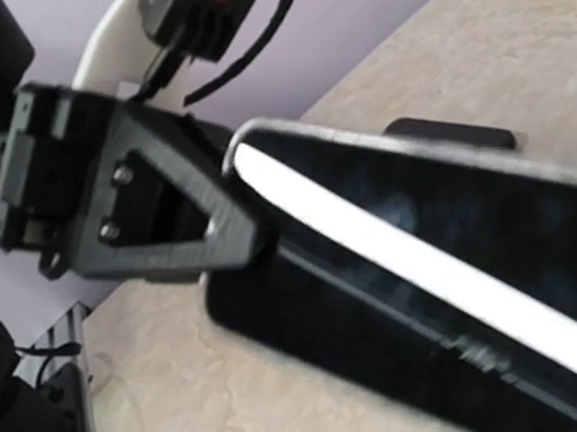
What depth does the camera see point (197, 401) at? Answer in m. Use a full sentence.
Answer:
Looking through the camera, point (197, 401) is about 0.567 metres away.
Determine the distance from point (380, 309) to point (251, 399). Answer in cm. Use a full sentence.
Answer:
The distance separating point (380, 309) and point (251, 399) is roughly 32.4 centimetres.
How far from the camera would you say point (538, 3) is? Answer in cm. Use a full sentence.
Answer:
Measured from the camera, point (538, 3) is 64.1 centimetres away.
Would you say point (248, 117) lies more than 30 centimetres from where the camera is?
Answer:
Yes
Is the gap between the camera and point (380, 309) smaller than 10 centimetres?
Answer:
No
